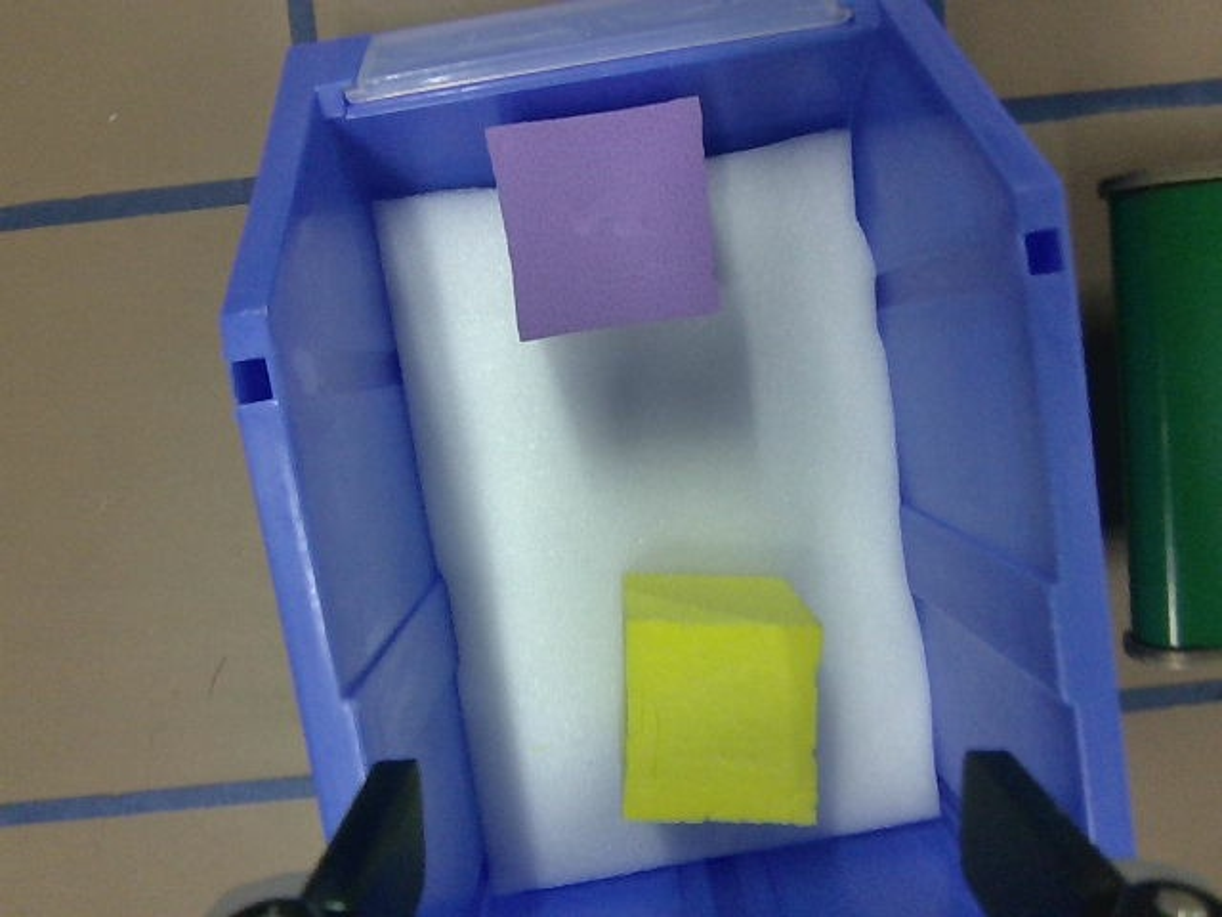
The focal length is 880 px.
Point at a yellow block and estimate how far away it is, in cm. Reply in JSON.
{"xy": [720, 702], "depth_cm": 26.5}
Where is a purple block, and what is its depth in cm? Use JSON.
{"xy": [602, 214], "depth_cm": 25.2}
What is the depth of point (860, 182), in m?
0.303
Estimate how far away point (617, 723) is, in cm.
32.5
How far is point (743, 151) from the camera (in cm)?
30.9
